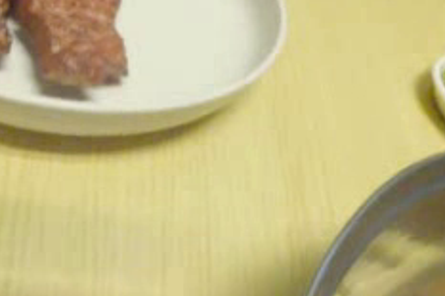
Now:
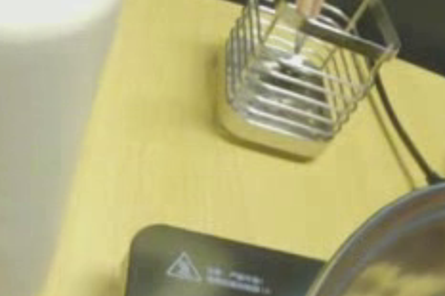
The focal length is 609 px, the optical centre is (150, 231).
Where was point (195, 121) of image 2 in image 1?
hidden
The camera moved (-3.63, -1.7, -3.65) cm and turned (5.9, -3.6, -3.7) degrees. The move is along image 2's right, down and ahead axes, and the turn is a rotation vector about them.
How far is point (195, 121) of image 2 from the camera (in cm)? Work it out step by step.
Match in image 1: hidden, so can't triangulate
Estimated depth ~ 38.7 cm
